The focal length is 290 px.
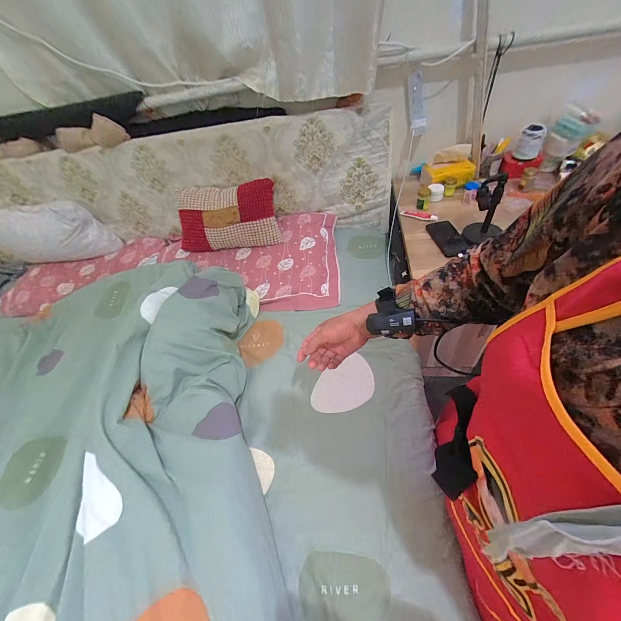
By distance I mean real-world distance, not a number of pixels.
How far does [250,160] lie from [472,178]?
82.9cm

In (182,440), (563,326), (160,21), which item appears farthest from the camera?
(160,21)

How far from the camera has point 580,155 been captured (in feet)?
3.29

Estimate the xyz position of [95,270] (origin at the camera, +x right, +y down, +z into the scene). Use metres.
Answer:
(-0.930, -0.175, 1.246)

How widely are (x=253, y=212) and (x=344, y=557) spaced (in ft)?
3.49

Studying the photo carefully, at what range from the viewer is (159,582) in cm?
51.2

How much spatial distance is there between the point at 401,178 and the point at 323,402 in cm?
102.6

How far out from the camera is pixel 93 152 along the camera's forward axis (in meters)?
1.10

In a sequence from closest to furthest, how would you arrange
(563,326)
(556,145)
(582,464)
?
(582,464)
(563,326)
(556,145)

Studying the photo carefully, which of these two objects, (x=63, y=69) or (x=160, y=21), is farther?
(x=63, y=69)

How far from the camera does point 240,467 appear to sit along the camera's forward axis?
2.056ft

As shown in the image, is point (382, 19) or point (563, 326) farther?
point (382, 19)

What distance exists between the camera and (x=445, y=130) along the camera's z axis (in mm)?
1094

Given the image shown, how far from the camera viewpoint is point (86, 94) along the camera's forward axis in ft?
3.59

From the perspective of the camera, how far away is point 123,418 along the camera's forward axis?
2.250 ft

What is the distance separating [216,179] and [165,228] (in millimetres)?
377

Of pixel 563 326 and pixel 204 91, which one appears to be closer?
pixel 563 326

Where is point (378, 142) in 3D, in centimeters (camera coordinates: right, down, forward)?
(24.2, -59.9, 102.9)

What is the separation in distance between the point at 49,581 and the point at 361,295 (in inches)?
40.12

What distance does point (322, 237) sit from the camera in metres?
1.17

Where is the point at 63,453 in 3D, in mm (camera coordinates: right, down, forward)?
(-615, 357, 717)

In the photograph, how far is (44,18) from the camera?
36.17 inches

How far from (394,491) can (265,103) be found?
1246 mm
